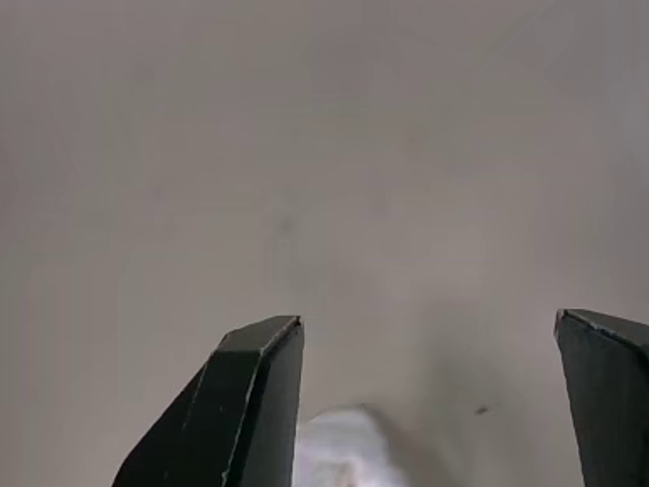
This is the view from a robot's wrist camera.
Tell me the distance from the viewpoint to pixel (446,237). 15.5 cm
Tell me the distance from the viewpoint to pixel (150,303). 15.0 cm
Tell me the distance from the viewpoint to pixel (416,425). 14.8 cm
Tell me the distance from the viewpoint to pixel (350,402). 14.8 cm
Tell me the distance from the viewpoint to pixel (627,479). 7.5 cm
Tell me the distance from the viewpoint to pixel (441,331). 15.1 cm
